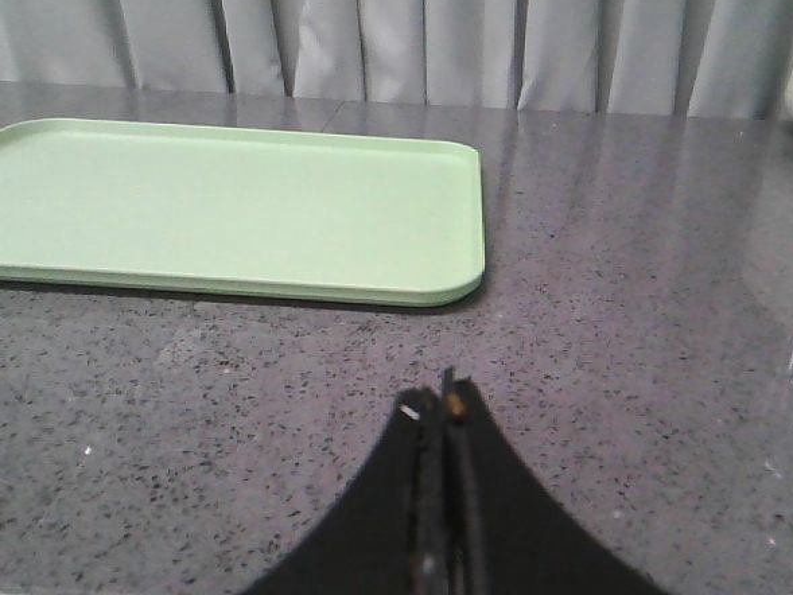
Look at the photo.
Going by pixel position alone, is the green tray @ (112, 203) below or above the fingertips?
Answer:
The green tray @ (112, 203) appears above the fingertips in the image.
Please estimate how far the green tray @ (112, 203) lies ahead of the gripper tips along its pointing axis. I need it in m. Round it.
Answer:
About 0.31 meters, forward only.
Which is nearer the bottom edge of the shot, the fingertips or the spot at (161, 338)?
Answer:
The fingertips are closer to the bottom edge than the spot at (161, 338).
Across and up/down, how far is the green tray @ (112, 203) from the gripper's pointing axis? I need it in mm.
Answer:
The gripper should go 204 millimeters left and 46 millimeters down.
